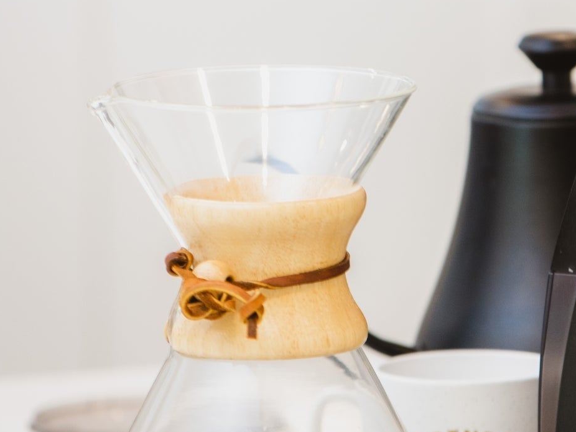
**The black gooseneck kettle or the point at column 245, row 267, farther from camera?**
the black gooseneck kettle

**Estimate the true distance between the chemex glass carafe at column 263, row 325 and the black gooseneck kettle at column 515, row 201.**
~9.9 inches

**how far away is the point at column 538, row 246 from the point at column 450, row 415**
~5.7 inches

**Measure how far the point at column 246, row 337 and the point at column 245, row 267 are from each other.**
~1.1 inches

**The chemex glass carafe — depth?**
~35.8 inches

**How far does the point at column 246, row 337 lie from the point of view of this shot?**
~35.7 inches

